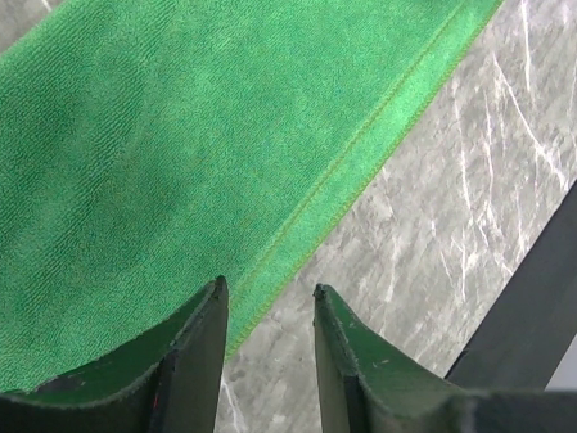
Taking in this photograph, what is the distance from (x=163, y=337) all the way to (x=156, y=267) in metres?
0.12

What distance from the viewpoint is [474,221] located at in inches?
13.42

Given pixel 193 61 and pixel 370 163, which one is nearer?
pixel 193 61

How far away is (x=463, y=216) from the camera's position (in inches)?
13.10

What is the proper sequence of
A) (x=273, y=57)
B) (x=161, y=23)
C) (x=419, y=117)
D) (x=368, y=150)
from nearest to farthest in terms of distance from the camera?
(x=161, y=23) < (x=273, y=57) < (x=368, y=150) < (x=419, y=117)

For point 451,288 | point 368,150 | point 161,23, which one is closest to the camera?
point 161,23

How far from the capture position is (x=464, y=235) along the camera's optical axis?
13.25 inches

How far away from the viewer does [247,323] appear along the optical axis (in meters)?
0.24

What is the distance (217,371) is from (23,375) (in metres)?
0.10

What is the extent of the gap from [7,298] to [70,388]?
0.13 m

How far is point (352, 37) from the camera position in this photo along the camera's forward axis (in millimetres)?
255

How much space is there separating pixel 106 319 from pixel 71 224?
0.04 metres

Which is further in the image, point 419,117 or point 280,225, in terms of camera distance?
point 419,117

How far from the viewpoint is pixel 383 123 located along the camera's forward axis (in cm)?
27.7

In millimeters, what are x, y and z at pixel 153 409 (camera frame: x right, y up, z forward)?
(-20, -29, 74)

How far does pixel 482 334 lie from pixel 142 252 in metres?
0.27

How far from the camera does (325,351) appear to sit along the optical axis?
0.353ft

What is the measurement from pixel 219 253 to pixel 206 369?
116mm

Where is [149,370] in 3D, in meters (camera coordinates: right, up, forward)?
(-0.023, -0.025, 0.081)

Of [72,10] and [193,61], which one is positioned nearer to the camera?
[72,10]

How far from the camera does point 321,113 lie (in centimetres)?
25.0

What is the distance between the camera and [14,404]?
0.133ft

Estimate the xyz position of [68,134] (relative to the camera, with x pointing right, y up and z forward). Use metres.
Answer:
(-0.082, 0.030, 0.187)
